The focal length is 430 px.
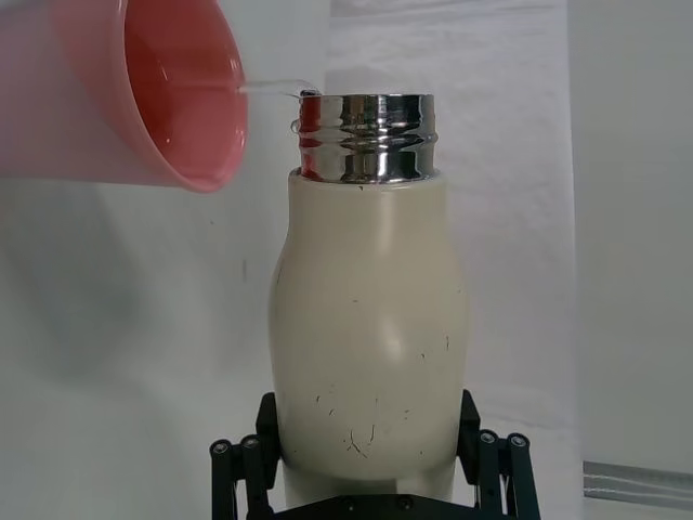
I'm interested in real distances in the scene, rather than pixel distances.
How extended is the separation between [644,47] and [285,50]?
2.293 ft

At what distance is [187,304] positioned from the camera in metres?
0.269

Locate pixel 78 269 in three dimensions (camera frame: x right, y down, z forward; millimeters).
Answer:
(-122, 1, 190)

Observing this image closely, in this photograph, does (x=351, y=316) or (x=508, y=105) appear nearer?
(x=351, y=316)

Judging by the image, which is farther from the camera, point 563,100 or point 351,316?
point 563,100

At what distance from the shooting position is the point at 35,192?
170 millimetres

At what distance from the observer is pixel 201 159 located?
0.518 feet

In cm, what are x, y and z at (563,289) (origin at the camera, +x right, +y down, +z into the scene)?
(24.9, 2.7, 49.7)

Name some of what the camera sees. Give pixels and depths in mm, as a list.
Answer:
- cup lid [142,91]: 169 mm

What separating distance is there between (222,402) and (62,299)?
156 mm

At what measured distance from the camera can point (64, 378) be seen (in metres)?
0.184

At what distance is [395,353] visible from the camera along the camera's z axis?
0.124 metres

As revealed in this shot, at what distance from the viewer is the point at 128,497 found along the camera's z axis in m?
0.220

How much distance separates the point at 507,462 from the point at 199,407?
207 mm

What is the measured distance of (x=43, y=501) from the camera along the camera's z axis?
17.5 cm

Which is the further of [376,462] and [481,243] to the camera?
[481,243]

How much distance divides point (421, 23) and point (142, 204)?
1.718 ft

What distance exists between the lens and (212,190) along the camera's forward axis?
0.143 m
